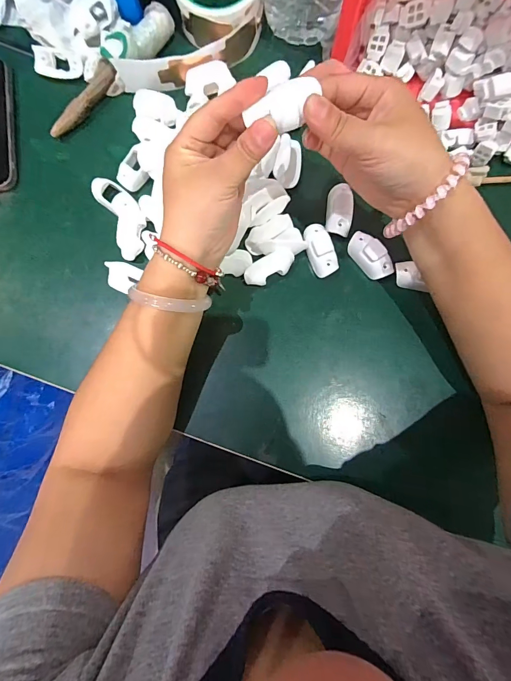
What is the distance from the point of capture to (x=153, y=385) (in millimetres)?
287

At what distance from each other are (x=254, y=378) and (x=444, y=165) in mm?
231

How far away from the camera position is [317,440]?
339mm

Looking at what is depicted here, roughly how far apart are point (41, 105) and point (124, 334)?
0.308 metres

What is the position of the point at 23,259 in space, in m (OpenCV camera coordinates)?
(-0.246, -0.086, 0.369)

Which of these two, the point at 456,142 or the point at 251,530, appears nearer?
the point at 251,530

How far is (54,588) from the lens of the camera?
20.4 cm

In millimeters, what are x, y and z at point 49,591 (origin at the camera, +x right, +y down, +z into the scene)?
(-120, 146, 202)

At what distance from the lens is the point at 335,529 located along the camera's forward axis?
243mm

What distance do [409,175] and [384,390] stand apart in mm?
199

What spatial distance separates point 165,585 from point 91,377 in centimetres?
16.2

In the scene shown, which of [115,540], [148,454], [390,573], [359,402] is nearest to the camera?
[390,573]

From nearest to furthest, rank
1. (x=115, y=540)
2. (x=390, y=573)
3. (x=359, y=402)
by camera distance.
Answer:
(x=390, y=573) → (x=115, y=540) → (x=359, y=402)

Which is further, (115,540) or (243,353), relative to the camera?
(243,353)

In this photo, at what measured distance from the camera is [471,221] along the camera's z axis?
24.8cm

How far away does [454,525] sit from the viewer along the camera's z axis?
300mm

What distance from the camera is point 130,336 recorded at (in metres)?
0.275

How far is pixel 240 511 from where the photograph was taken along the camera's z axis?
27.5 cm

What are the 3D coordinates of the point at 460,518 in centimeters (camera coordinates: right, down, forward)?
(17.7, 15.4, 29.9)

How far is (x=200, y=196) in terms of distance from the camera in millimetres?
246

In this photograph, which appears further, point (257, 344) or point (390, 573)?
point (257, 344)

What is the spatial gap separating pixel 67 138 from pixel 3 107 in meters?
0.074

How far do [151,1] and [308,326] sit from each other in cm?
37.9
